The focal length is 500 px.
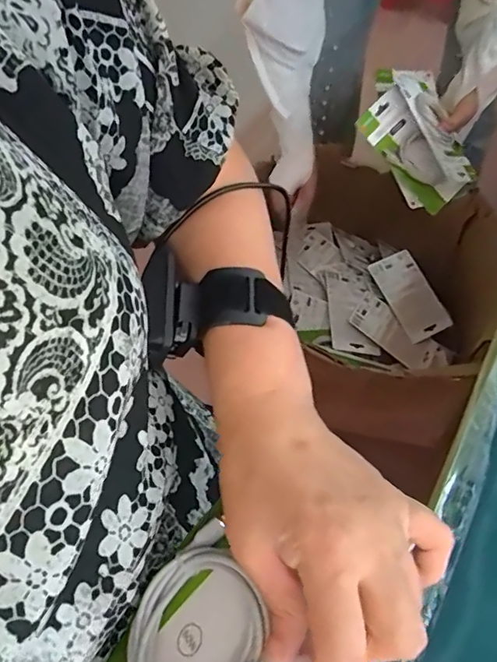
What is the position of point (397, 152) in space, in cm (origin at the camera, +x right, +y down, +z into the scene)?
(22.5, -26.9, 75.7)

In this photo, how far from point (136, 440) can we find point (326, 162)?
3.116 ft

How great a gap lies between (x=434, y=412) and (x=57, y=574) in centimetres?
59.9

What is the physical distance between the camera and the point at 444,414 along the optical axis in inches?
26.55

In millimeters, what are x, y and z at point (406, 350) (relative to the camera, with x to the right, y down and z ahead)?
(304, 38, 968)

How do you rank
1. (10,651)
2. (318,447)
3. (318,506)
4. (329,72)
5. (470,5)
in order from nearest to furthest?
(10,651), (318,506), (318,447), (470,5), (329,72)

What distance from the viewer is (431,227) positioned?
3.314 ft

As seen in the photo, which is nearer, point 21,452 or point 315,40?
point 21,452

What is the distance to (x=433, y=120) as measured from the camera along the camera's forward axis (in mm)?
735

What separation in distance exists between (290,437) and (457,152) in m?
0.684

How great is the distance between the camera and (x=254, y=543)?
221mm

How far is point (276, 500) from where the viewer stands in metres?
0.218

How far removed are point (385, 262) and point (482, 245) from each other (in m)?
0.192

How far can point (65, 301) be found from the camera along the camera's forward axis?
165 millimetres

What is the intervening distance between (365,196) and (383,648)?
0.962 meters

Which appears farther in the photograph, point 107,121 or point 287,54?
point 287,54

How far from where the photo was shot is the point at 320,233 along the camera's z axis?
1.100 m

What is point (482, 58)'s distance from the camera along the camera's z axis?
76.7cm

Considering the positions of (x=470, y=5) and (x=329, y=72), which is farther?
(x=329, y=72)

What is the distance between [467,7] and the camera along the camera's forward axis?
2.431 ft

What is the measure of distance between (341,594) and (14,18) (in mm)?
241

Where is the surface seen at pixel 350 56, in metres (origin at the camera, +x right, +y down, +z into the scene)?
(0.192, -0.515, 0.942)

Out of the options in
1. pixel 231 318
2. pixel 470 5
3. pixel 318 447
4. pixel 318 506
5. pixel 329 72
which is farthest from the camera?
pixel 329 72
